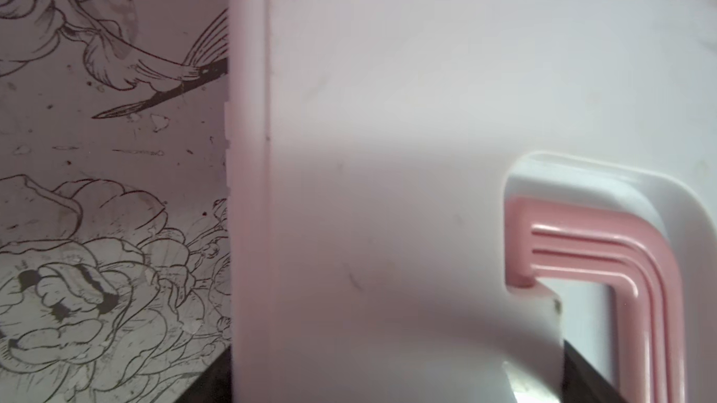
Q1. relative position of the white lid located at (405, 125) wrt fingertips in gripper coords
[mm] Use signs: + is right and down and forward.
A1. (0, -60, 8)

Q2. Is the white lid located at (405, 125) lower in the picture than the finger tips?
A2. no

